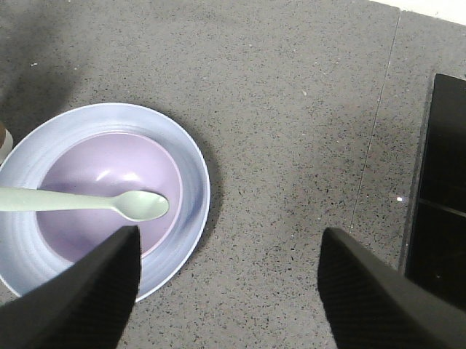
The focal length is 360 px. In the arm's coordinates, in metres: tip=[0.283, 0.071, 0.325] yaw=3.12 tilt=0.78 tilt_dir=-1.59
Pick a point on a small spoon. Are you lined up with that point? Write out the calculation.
Small spoon: pixel (136, 205)
Going straight down, the gripper lands at: (225, 295)
Offset right in the image ~ -0.092 m
Offset up in the image ~ 0.084 m
Image right, in the arm's axes = (cos(yaw), sin(yaw)) = (cos(3.12), sin(3.12)) = (-1.000, 0.022)
Image up, in the arm's axes = (-sin(yaw), cos(yaw)) = (-0.022, -1.000)
Move = offset right * image right + offset up * image up = -0.092 * (-1.000, 0.022) + 0.084 * (-0.022, -1.000) = (0.090, -0.086) m
Goal = tip + move = (0.283, 0.071) + (0.090, -0.086) = (0.373, -0.015) m
Length of the move = sqrt(0.090**2 + (-0.086)**2) = 0.124 m
Lined up (within 0.02 m)? 0.124 >= 0.02, so no
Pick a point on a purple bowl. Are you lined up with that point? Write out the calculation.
Purple bowl: pixel (111, 163)
Going straight down, the gripper lands at: (225, 295)
Offset right in the image ~ -0.125 m
Offset up in the image ~ 0.130 m
Image right, in the arm's axes = (cos(yaw), sin(yaw)) = (cos(3.12), sin(3.12)) = (-1.000, 0.022)
Image up, in the arm's axes = (-sin(yaw), cos(yaw)) = (-0.022, -1.000)
Move = offset right * image right + offset up * image up = -0.125 * (-1.000, 0.022) + 0.130 * (-0.022, -1.000) = (0.122, -0.133) m
Goal = tip + move = (0.283, 0.071) + (0.122, -0.133) = (0.405, -0.062) m
Length of the move = sqrt(0.122**2 + (-0.133)**2) = 0.180 m
Lined up (within 0.02 m)? 0.180 >= 0.02, so no
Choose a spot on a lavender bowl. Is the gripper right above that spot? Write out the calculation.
Lavender bowl: pixel (67, 155)
Going straight down, the gripper lands at: (225, 295)
Offset right in the image ~ -0.159 m
Offset up in the image ~ 0.127 m
Image right, in the arm's axes = (cos(yaw), sin(yaw)) = (cos(3.12), sin(3.12)) = (-1.000, 0.022)
Image up, in the arm's axes = (-sin(yaw), cos(yaw)) = (-0.022, -1.000)
Move = offset right * image right + offset up * image up = -0.159 * (-1.000, 0.022) + 0.127 * (-0.022, -1.000) = (0.156, -0.130) m
Goal = tip + move = (0.283, 0.071) + (0.156, -0.130) = (0.439, -0.059) m
Length of the move = sqrt(0.156**2 + (-0.130)**2) = 0.203 m
Lined up (within 0.02 m)? 0.203 >= 0.02, so no
